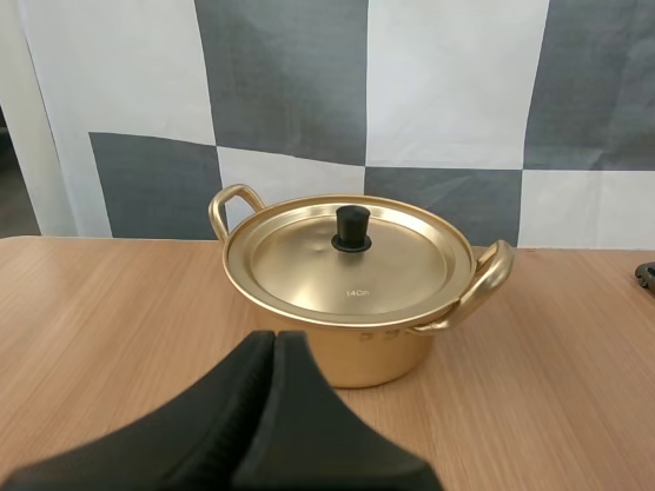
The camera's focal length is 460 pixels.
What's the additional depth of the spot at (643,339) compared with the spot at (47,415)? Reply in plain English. 6.2 cm more distance.
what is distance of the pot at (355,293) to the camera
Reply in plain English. Looks like 28.1 cm.
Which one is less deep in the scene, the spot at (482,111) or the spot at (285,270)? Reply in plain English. It's the spot at (285,270).
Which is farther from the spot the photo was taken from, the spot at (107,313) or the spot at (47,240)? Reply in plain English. I think the spot at (47,240).
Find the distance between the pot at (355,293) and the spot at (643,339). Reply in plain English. About 23.7 cm, straight-line.
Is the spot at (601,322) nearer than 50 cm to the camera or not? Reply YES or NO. YES
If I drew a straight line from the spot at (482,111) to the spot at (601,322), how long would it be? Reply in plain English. Close to 21.4 cm.
